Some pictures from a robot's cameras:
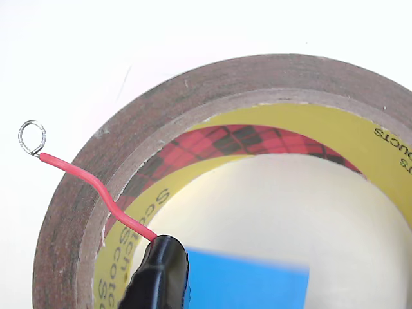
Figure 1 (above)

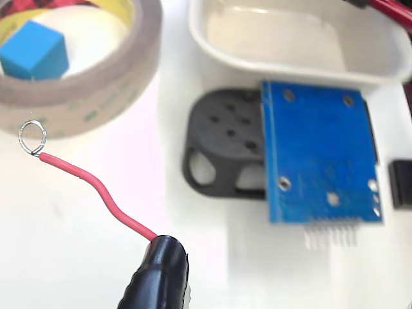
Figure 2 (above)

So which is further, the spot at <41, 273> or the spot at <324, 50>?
spot at <324, 50>
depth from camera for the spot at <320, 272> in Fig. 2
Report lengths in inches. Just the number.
13.6
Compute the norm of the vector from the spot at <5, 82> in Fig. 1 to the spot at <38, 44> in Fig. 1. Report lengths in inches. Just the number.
1.3
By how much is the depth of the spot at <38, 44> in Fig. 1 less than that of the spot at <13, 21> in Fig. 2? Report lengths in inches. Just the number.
5.3
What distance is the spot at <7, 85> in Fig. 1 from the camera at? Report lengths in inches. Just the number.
9.6
